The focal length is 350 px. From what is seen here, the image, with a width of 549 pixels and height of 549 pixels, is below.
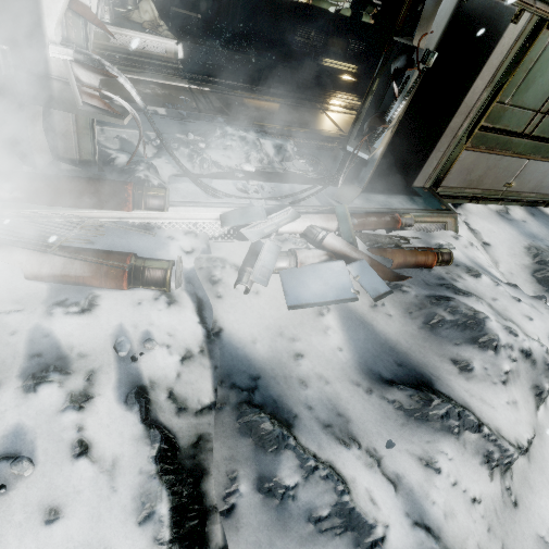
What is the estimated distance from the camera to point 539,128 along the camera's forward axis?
582cm

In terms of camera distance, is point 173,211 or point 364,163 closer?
point 173,211

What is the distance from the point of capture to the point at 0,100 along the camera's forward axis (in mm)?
3002

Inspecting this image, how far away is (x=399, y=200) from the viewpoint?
5.54 metres

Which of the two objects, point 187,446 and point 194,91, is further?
point 194,91

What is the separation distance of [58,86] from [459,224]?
6144mm

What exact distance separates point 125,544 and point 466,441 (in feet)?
8.61

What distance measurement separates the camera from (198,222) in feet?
13.5

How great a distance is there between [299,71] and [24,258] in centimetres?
986

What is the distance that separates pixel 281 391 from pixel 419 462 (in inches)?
48.3

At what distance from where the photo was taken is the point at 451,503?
2.74 meters

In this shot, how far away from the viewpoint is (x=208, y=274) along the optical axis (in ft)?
12.1

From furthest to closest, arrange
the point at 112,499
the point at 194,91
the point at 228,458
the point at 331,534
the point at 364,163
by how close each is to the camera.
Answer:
the point at 194,91 > the point at 364,163 > the point at 228,458 > the point at 331,534 > the point at 112,499

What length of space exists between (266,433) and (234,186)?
302 cm

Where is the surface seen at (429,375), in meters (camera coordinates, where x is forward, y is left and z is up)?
(3.51, -1.55, -1.00)

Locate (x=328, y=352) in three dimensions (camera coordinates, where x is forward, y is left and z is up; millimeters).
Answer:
(3525, -547, -773)

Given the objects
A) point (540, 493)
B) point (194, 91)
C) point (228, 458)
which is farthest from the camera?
point (194, 91)

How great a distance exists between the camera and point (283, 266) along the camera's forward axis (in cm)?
382

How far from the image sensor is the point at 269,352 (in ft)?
11.1

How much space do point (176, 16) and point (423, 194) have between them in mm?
8127

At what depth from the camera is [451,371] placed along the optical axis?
11.7 ft

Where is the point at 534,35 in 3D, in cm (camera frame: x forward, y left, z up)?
(454, -354, 327)

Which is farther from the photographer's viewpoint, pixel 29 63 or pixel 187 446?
pixel 29 63
